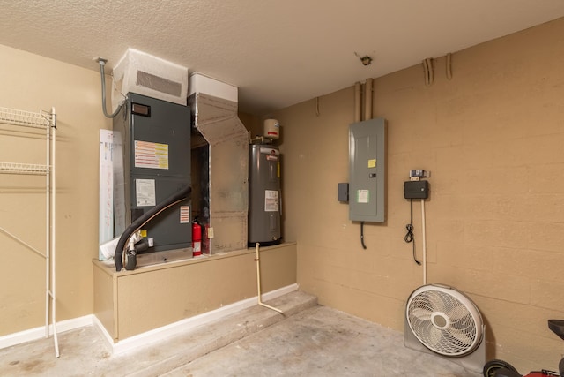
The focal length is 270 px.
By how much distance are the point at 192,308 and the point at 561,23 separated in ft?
11.7

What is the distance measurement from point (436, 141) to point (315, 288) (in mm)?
2109

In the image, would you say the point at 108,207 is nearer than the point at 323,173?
Yes

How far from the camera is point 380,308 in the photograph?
2705 millimetres

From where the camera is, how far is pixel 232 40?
2.12 metres

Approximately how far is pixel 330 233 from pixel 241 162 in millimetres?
1309

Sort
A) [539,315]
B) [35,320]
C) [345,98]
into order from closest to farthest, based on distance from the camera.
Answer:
[539,315], [35,320], [345,98]

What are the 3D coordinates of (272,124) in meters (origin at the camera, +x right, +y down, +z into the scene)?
(-0.12, -0.81, 3.43)

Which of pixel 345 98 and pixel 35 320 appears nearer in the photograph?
pixel 35 320

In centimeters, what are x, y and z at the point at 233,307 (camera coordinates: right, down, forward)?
(-49, 121, 273)

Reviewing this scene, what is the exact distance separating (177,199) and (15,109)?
146cm

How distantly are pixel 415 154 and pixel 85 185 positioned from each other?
3.10 meters

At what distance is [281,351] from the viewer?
225cm

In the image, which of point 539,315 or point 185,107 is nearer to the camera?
point 539,315

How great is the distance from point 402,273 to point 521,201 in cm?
111

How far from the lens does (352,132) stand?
286 cm

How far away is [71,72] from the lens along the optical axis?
246 centimetres

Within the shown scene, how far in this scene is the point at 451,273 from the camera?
227 centimetres

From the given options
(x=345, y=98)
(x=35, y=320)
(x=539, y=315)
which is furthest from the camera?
(x=345, y=98)

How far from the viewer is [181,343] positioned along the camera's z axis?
2188mm

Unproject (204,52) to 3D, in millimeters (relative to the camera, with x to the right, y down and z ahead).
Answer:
(-665, -1157, 2291)

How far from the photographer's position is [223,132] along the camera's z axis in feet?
9.23

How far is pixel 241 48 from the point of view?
7.34 ft
